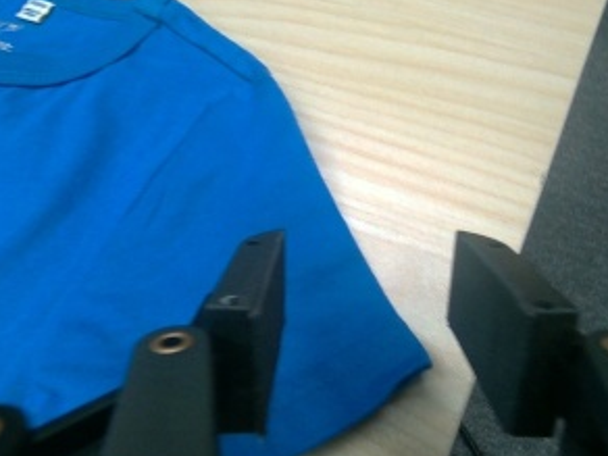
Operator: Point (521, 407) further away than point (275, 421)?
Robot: no
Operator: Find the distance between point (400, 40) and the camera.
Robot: approximately 18.7 cm
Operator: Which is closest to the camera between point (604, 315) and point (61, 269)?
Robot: point (61, 269)
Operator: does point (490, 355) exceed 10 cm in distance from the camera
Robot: no
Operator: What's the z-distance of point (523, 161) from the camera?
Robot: approximately 14.8 cm
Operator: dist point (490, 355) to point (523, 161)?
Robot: approximately 9.4 cm
